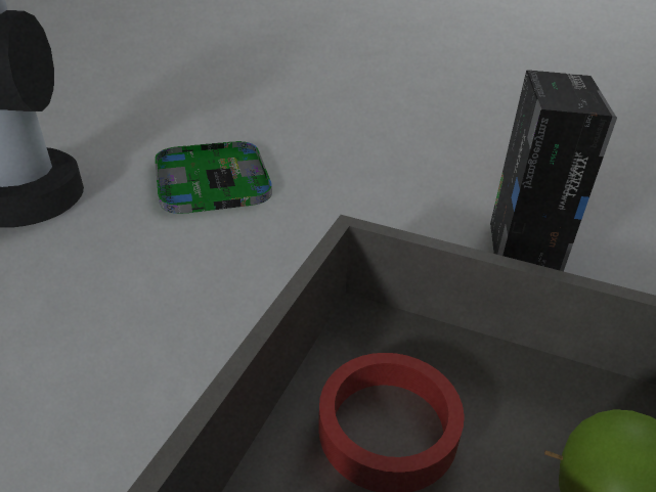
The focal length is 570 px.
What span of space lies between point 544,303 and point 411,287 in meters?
0.106

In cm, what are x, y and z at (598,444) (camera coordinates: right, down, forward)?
(14.8, 10.8, 30.2)

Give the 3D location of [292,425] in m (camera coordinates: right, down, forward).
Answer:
(-0.024, 0.123, 0.390)

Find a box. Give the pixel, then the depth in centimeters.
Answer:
(550, 167), 45.5 centimeters

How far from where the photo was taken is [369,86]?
3.023 ft

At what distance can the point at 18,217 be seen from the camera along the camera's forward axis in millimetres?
567

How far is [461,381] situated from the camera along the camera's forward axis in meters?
0.423

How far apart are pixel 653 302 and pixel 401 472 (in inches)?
8.55

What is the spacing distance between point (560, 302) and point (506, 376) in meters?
0.070

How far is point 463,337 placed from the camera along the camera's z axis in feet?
1.512

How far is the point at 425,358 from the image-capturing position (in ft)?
1.447

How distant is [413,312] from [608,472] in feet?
0.703

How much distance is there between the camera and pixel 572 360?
1.450ft

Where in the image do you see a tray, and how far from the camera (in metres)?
(211,177), 0.661 metres

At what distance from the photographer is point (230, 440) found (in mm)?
342

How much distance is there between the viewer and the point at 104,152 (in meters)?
0.708
